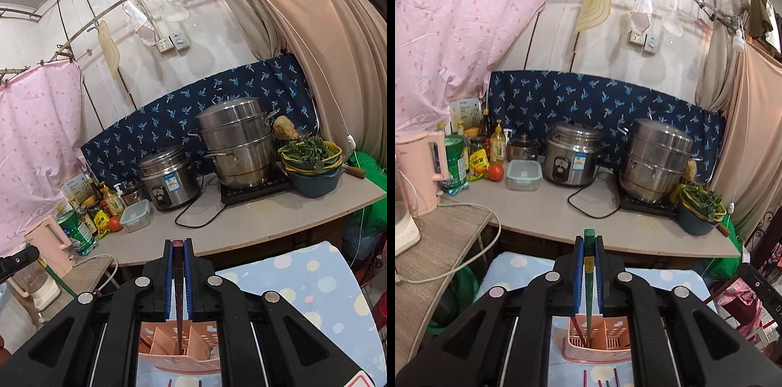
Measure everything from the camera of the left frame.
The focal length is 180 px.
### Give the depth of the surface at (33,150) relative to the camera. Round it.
71 cm

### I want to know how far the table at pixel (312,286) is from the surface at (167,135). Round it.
95 cm

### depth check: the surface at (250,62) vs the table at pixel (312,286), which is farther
the surface at (250,62)

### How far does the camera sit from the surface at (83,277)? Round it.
54 cm

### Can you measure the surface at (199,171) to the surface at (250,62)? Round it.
76 cm

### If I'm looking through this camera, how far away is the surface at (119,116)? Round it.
106 cm

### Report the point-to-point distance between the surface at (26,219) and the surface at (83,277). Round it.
43 cm

